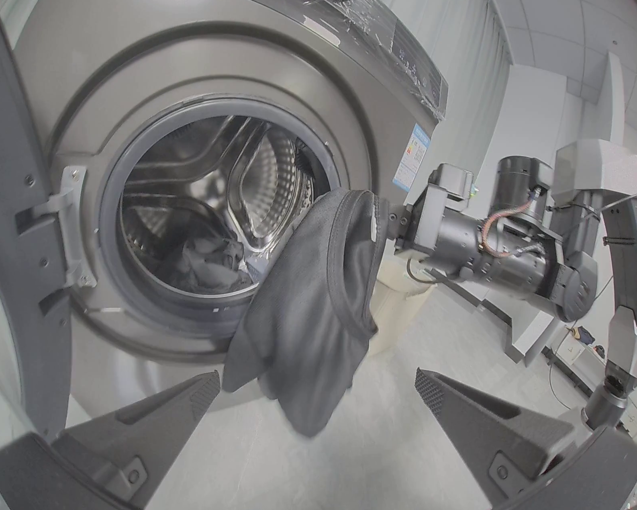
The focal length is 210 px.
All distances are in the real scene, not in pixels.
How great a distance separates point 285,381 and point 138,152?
0.871ft

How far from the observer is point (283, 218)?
2.035 feet

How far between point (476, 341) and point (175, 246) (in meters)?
1.870

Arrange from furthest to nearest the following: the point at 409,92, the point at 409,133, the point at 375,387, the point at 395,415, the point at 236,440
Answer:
the point at 375,387 > the point at 395,415 > the point at 236,440 > the point at 409,133 > the point at 409,92

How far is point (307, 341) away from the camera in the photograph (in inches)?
6.93

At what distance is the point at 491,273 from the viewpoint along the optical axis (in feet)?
0.480

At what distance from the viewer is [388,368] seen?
76.6cm

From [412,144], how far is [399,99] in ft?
0.286

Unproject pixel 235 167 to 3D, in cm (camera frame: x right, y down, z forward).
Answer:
(-19.4, -21.0, 45.4)

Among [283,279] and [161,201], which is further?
[161,201]

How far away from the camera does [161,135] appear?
14.7cm

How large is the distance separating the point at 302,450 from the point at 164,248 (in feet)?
2.040

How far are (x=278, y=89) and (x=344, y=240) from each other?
0.180 metres

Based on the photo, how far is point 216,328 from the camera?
0.972 ft

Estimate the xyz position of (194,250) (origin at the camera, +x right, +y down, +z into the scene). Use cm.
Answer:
(-27.4, -1.3, 41.8)

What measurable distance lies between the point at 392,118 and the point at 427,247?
246 millimetres

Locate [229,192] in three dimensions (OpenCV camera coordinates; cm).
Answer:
(-21.5, -15.3, 47.1)

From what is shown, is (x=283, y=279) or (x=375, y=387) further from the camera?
(x=375, y=387)

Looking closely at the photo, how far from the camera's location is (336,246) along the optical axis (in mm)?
169

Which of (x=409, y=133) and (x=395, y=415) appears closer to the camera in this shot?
(x=409, y=133)

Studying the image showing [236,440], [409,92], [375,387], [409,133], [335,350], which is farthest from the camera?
[375,387]

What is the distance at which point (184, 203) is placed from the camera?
0.427 meters

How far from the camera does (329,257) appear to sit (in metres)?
0.170
